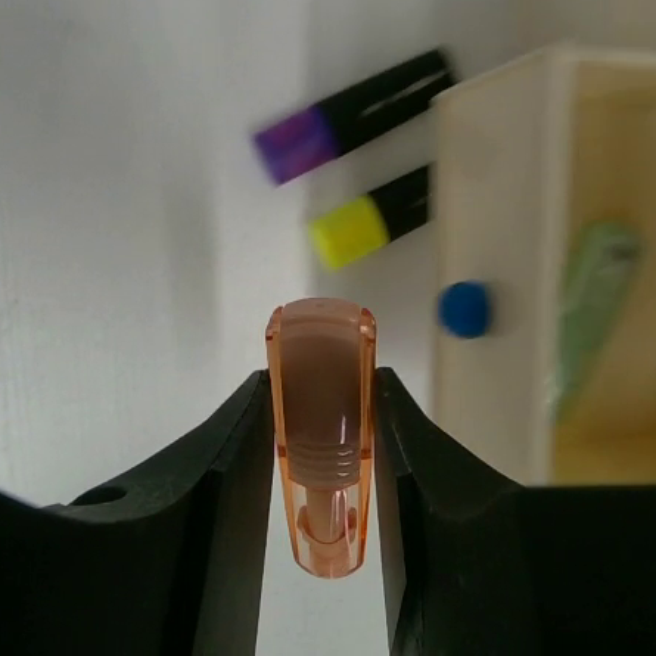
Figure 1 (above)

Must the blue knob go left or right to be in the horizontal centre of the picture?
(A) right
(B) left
(B) left
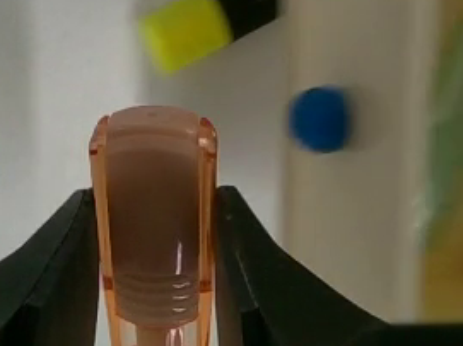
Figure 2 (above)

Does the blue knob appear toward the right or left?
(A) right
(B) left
(A) right
